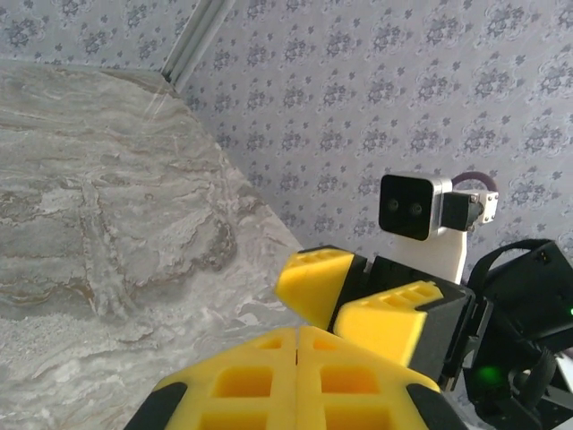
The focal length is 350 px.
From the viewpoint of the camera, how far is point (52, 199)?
42.4 cm

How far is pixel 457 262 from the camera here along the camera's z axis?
0.224 metres

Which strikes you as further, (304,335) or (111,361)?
(111,361)

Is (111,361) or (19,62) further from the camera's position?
(19,62)

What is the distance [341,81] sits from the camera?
0.650 meters

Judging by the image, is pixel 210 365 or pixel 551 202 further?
pixel 551 202

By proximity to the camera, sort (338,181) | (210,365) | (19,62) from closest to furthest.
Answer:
(210,365), (19,62), (338,181)

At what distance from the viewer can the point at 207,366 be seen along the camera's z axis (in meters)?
0.069

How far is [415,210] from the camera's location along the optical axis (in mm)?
229

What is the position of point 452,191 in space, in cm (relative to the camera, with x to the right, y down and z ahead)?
(10.4, -1.6, 22.5)

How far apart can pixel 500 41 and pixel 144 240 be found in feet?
1.964

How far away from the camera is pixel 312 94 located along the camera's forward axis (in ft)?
2.236

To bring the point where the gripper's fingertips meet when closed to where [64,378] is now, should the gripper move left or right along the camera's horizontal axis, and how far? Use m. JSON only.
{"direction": "left", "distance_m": 0.215}

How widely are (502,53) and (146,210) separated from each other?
1.918 ft

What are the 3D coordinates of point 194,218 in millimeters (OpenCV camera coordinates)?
(-153, 4, 560)

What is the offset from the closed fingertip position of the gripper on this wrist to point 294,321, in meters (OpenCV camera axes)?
(0.004, 0.136, 0.476)

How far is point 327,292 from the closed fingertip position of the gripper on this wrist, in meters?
0.138

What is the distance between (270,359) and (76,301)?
1.254 ft

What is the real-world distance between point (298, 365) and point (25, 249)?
16.37 inches

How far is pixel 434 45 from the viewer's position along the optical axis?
1.859 feet

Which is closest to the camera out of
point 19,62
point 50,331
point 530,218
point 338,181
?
point 50,331

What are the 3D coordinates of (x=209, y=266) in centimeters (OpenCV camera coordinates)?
(-12.0, 7.6, 52.2)

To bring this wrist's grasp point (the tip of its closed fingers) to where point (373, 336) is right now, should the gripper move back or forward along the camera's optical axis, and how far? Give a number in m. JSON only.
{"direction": "forward", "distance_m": 0.068}

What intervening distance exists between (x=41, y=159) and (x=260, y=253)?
13.55 inches

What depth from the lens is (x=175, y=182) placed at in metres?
0.580

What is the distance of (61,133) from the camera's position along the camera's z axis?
1.608 ft

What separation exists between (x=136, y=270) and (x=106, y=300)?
5.5 centimetres
